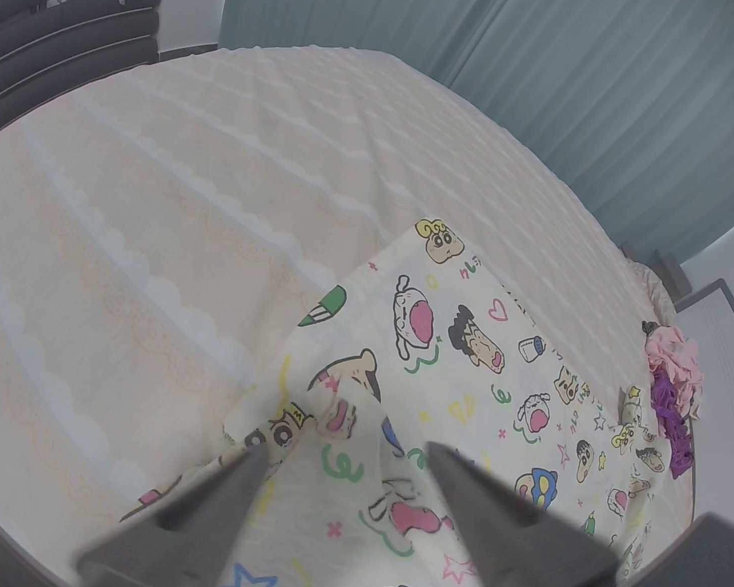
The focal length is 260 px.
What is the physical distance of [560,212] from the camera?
59.6cm

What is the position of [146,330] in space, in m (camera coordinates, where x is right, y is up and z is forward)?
(-0.111, -0.017, 0.105)

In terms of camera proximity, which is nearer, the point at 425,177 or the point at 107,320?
the point at 107,320

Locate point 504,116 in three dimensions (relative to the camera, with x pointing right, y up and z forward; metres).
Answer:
(0.687, 0.883, 1.093)

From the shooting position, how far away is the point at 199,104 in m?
0.224

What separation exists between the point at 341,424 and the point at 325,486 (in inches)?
1.17

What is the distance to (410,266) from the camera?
0.664 feet

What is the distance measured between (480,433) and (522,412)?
57 millimetres

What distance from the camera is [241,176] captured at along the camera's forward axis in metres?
0.188

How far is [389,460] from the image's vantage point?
0.115 metres

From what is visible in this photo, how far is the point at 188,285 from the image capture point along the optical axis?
12.7 cm

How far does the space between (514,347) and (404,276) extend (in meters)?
0.125

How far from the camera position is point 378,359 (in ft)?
0.482

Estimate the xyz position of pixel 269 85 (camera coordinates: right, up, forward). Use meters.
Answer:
(-0.132, 0.301, 0.304)

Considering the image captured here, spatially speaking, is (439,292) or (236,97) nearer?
(439,292)

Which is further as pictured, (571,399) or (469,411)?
(571,399)

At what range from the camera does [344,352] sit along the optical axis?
136mm

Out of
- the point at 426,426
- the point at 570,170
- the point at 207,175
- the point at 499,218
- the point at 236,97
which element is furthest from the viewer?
the point at 570,170

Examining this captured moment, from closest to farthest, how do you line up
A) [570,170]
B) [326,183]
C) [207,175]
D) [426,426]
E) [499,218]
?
[426,426] < [207,175] < [326,183] < [499,218] < [570,170]

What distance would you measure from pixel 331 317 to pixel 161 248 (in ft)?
0.371

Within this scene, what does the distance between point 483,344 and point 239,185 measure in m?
0.230

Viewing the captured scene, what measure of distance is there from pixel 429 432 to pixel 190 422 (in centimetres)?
13.0

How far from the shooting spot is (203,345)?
11.5cm
